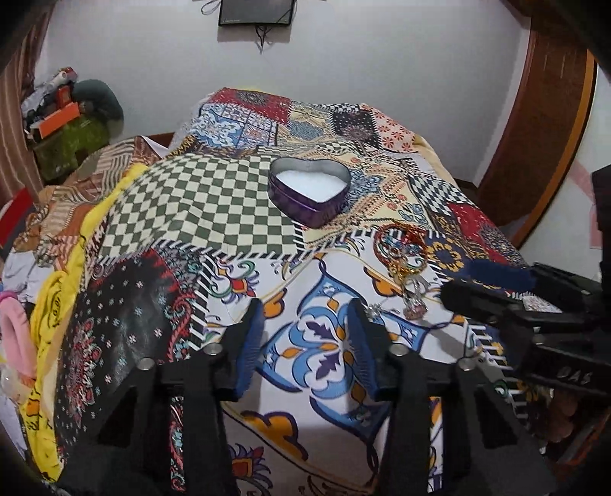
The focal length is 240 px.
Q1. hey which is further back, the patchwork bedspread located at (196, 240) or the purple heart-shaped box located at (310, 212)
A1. purple heart-shaped box

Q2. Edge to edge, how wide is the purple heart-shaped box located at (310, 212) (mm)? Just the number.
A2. 90

